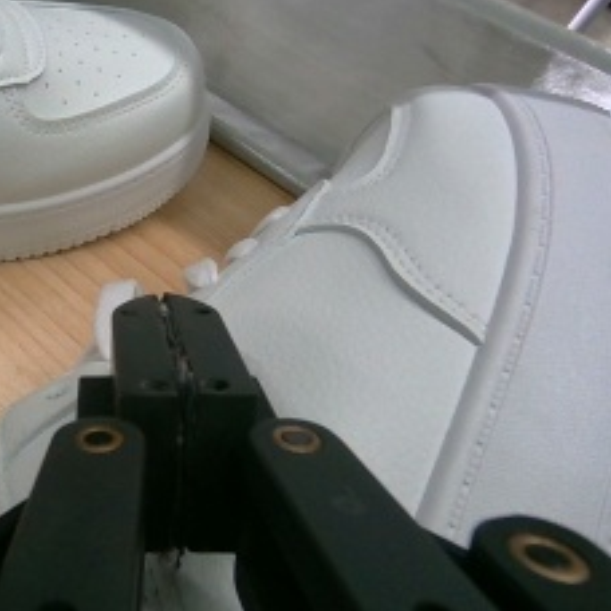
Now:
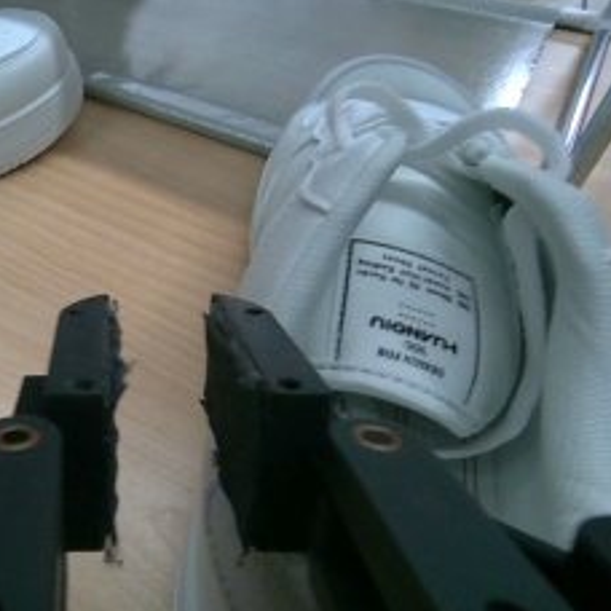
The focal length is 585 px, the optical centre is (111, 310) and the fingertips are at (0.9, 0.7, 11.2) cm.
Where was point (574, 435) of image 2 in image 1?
out of view
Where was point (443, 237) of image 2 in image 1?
out of view
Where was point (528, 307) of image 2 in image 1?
out of view
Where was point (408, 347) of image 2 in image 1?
out of view
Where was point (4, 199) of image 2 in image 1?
[74, 275]
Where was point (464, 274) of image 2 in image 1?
out of view
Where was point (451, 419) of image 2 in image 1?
out of view
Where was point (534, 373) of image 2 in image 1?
out of view
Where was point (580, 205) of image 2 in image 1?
out of view
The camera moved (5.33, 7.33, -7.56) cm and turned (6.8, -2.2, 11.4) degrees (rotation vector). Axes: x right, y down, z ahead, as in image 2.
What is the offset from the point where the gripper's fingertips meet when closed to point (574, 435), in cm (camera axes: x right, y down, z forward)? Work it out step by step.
In image 1: out of view, so can't triangulate
Depth ≈ 9.9 cm
Right of the camera = (x − centre x) × depth / focal length = (574 − 111) × 9.9 / 585 = 7.8 cm
Down from the camera = (y − centre y) × depth / focal length = (435 − 310) × 9.9 / 585 = 2.1 cm
Offset = (right, down, depth) − fingertips = (7.8, 2.1, 9.9) − (0.9, 0.7, 11.2) = (6.9, 1.4, -1.3) cm
Between the fingers? no
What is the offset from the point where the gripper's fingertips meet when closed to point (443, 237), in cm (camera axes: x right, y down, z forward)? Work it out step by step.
In image 1: out of view, so can't triangulate
Depth ≈ 13.7 cm
Right of the camera = (x − centre x) × depth / focal length = (443 − 111) × 13.7 / 585 = 7.8 cm
Down from the camera = (y − centre y) × depth / focal length = (237 − 310) × 13.7 / 585 = -1.7 cm
Offset = (right, down, depth) − fingertips = (7.8, -1.7, 13.7) − (0.9, 0.7, 11.2) = (6.9, -2.4, 2.5) cm
Between the fingers? no
